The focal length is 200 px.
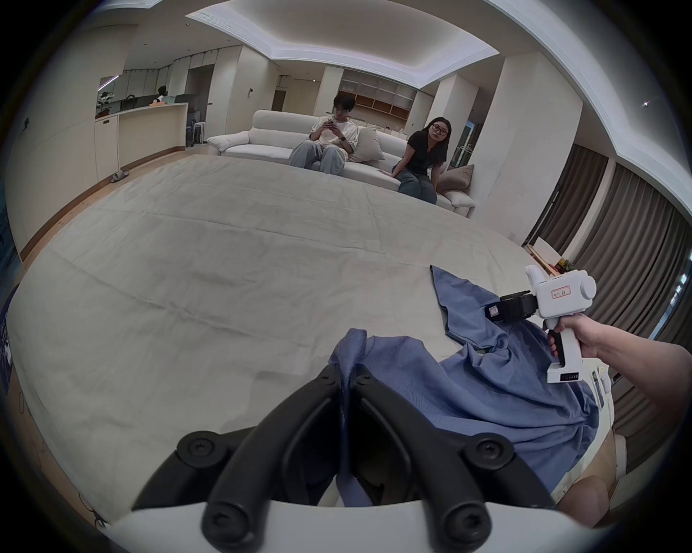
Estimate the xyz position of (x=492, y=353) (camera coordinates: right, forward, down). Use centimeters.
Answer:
(22.7, 25.1, 11.7)

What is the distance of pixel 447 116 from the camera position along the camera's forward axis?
8.067ft

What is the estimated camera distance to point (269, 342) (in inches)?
7.98

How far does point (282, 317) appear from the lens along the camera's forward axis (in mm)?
231

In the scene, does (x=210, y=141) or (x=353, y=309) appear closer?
(x=353, y=309)

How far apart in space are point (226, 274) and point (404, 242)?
373 mm

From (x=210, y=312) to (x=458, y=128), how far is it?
409.6cm

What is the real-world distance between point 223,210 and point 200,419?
399 millimetres

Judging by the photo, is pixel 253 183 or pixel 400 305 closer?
pixel 400 305

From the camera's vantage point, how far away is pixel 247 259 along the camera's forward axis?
0.29m

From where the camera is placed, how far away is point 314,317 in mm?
244

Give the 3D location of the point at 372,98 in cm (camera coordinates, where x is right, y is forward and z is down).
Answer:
(66.4, 384.2, -455.2)

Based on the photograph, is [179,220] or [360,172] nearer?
[179,220]

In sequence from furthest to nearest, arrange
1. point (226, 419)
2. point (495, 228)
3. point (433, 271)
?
point (495, 228)
point (433, 271)
point (226, 419)

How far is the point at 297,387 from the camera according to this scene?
6.93 inches

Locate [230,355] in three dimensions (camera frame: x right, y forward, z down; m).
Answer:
(-0.119, 0.178, 0.080)

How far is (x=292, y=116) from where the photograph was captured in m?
1.78

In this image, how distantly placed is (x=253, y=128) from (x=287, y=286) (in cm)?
253.6

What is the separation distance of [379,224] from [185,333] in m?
0.46

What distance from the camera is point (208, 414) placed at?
12.8cm

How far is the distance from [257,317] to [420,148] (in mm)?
1893

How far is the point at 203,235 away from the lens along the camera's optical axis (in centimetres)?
29.9

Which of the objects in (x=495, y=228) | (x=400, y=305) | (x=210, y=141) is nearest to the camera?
(x=400, y=305)
